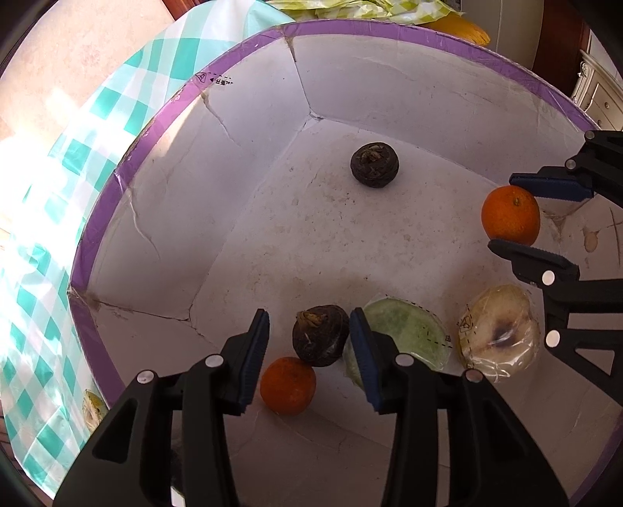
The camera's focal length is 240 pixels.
spatial distance the dark brown round fruit seen at column 320, row 335 to the small orange seen at column 288, row 384 ... 4.0cm
true distance the wrapped green slice seen at column 409, row 335 to the point at column 278, row 88 ... 21.4cm
depth reading for the point at column 379, row 453 ... 11.7cm
closest between the wrapped green slice seen at column 409, row 335 and the point at column 359, row 218 ... the wrapped green slice seen at column 409, row 335
